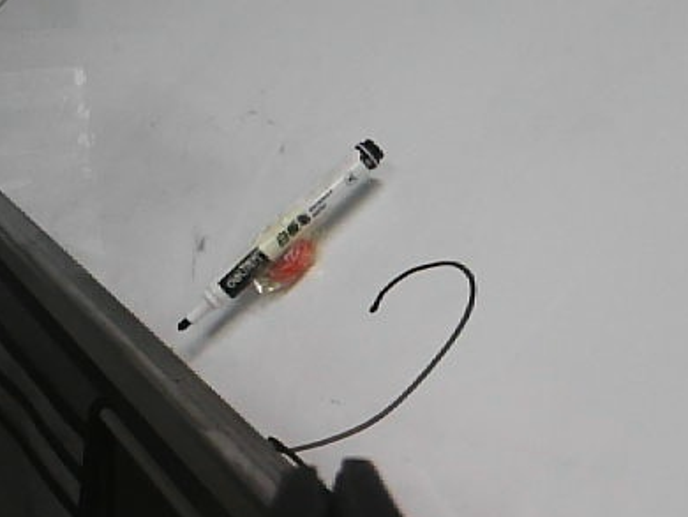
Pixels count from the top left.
Of the spot at pixel 685,173 and the spot at pixel 583,36, the more distant from the viewpoint is the spot at pixel 583,36.
From the lens, the spot at pixel 390,223 is about 43.7 cm away.
Between the spot at pixel 374,313 and the spot at pixel 269,184, the more distant from the lens is the spot at pixel 269,184.
The distance between the camera and the spot at pixel 408,397 comes out to 36.9 cm.
The picture puts the spot at pixel 583,136 at a depth of 40.4 cm.
